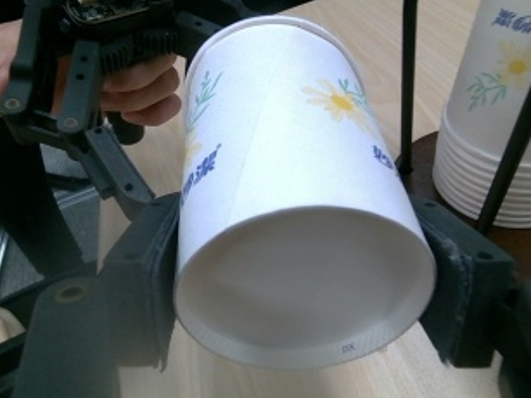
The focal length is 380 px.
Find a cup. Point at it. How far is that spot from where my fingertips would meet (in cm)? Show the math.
Where the fingertips would meet: pixel (284, 225), depth ~ 11.2 cm
Cup: pixel (305, 279), depth ~ 7.3 cm
Ahead = object depth - fingertip depth = 7.3 - 11.2 = -3.9 cm
Right of the fingertips ~ 0.1 cm
Down from the fingertips ~ 0.8 cm
Total distance = sqrt(ahead**2 + right**2 + down**2) = sqrt((-3.9)**2 + 0.1**2 + 0.8**2) = 4.0 cm
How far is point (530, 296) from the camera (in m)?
0.06
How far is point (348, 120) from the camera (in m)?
0.08
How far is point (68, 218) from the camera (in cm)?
130.5
